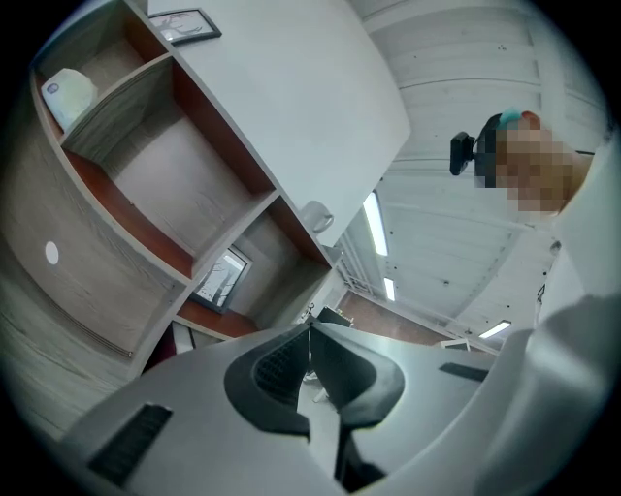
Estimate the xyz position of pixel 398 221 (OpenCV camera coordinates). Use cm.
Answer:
(131.9, -43.8, 200.3)

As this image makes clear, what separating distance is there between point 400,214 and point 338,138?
1.841m

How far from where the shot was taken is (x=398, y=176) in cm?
150.1

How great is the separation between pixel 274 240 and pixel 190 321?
0.291 m

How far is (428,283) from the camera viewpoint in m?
2.505

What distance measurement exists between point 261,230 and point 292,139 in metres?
0.285

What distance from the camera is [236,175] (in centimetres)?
30.1

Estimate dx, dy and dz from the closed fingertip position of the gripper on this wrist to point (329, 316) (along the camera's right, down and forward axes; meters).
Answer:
(0.339, 1.211, 2.519)

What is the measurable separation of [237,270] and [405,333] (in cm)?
493.0

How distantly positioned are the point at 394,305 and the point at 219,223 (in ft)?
16.621

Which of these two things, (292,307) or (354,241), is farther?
(354,241)

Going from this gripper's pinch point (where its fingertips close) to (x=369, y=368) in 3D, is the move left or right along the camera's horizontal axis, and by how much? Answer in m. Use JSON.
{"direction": "right", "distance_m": 0.019}

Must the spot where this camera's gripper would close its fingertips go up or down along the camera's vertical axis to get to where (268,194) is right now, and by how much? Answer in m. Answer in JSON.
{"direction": "up", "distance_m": 0.157}

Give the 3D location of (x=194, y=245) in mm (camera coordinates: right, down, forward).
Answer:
(-270, -11, 287)

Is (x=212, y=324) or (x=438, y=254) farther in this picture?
(x=438, y=254)

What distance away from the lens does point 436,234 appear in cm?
169.5

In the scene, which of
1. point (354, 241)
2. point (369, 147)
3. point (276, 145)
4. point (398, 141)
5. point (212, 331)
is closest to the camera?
point (212, 331)

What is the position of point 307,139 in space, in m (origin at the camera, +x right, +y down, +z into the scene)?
(-0.013, -0.350, 0.398)

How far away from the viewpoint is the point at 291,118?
1.129 ft

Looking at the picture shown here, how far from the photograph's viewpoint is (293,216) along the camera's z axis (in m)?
0.295

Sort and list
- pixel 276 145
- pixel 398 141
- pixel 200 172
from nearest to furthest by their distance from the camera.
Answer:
pixel 200 172, pixel 276 145, pixel 398 141

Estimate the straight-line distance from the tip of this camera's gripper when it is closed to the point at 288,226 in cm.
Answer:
28.0

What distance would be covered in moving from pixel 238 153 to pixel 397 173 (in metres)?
1.866

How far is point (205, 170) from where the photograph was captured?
261 mm

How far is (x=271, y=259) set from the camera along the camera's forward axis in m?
0.429

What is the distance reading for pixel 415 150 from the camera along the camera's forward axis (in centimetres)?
113.7

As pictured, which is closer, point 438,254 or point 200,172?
point 200,172
